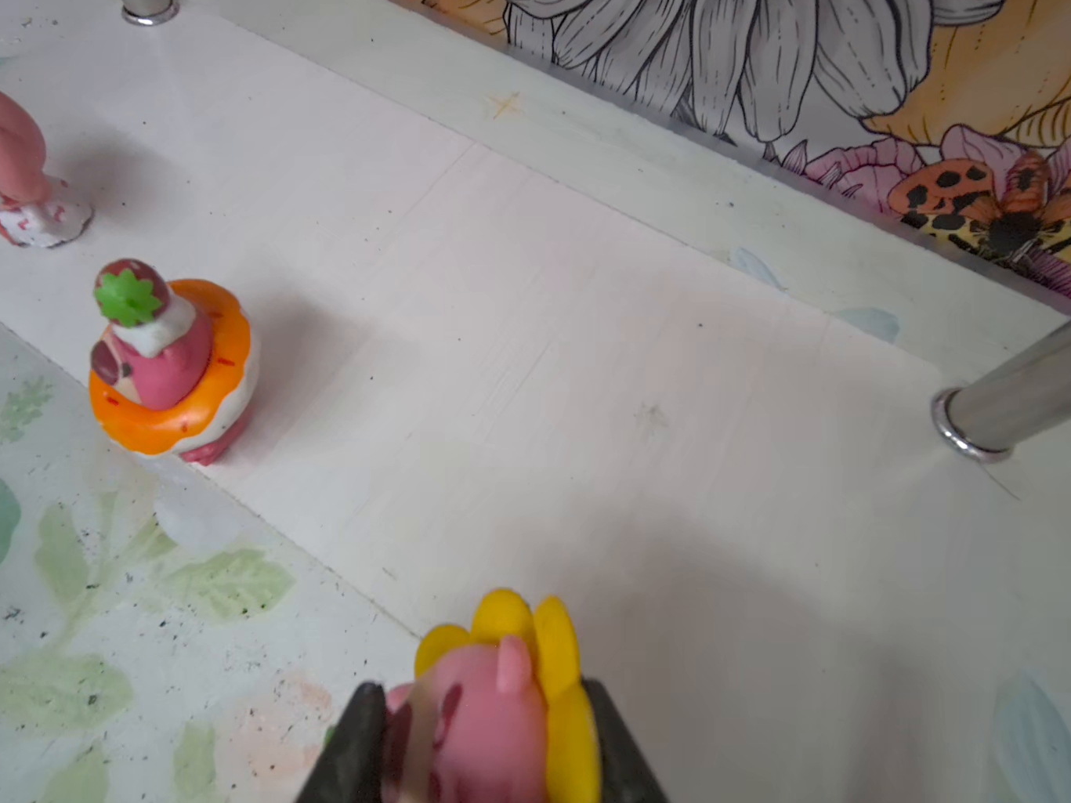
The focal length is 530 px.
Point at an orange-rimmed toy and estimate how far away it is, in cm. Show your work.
Location: (174, 374)
Edges: (141, 453), (191, 279)
Size in the image = √((191 - 141)² + (453 - 279)²) = 181 px
True size ≈ 5.2 cm
Depth = focal length · true size / size in the image = 530 · 5.2 / 181 = 15.2 cm
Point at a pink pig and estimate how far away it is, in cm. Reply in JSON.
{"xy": [466, 729], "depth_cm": 8.0}
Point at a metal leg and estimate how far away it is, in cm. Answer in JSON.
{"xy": [1030, 399], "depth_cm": 18.2}
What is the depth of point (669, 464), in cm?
19.5
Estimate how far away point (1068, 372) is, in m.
0.171
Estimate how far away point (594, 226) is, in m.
0.247
